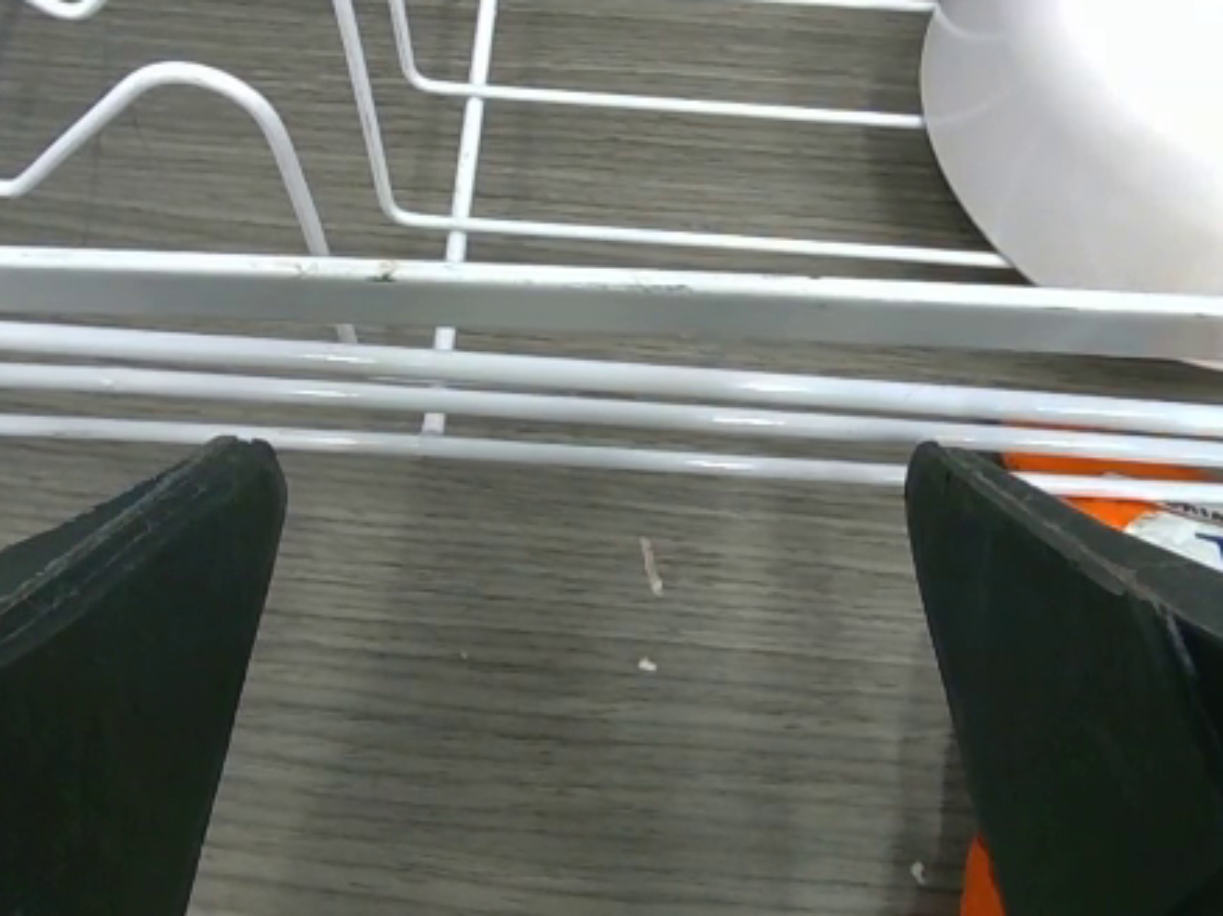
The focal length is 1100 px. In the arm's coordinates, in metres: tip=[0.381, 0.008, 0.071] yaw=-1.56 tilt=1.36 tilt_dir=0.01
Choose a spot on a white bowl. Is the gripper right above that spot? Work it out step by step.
White bowl: pixel (1218, 57)
Going straight down, the gripper lands at: (594, 586)
Offset right in the picture ≈ 0.098 m
Offset up in the picture ≈ 0.064 m
Picture right, in the arm's axes = (cos(yaw), sin(yaw)) = (cos(-1.56), sin(-1.56)) = (0.011, -1.000)
Picture up, in the arm's axes = (-sin(yaw), cos(yaw)) = (1.000, 0.011)
Move = offset right * picture right + offset up * picture up = 0.098 * (0.011, -1.000) + 0.064 * (1.000, 0.011) = (0.065, -0.097) m
Goal = tip + move = (0.381, 0.008) + (0.065, -0.097) = (0.446, -0.089) m
Length of the move = sqrt(0.065^2 + (-0.097)^2) = 0.117 m
Lined up (within 0.02 m)? 0.117 >= 0.02, so no
